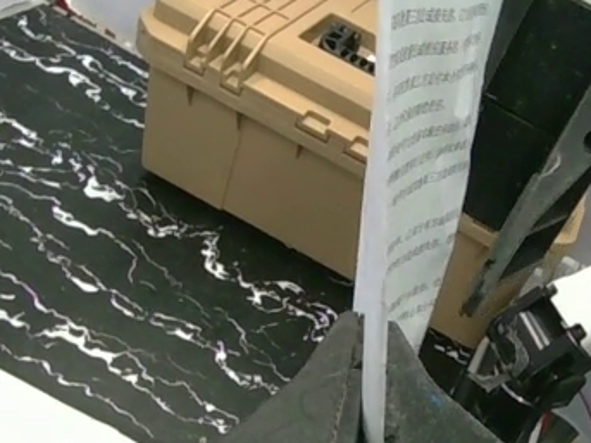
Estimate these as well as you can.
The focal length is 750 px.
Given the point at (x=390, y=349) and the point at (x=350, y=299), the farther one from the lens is the point at (x=350, y=299).
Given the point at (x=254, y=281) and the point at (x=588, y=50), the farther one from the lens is the point at (x=254, y=281).
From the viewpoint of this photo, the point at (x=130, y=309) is 27 in away.
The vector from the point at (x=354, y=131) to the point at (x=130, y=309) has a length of 10 in.
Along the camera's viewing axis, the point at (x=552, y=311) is 24 in out.
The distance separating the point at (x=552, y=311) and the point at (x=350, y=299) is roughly 9 in.
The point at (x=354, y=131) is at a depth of 26 in.
